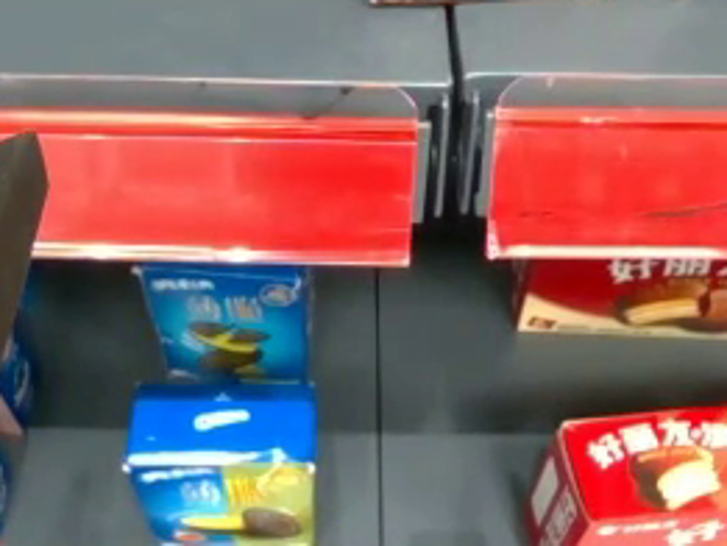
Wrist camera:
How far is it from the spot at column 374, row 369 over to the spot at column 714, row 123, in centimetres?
45.3 centimetres.
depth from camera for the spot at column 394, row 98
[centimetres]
23.5 centimetres.
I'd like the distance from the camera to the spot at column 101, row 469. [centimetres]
61.9 centimetres.
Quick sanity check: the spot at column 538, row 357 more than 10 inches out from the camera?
Yes.
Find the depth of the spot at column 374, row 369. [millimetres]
668 millimetres.
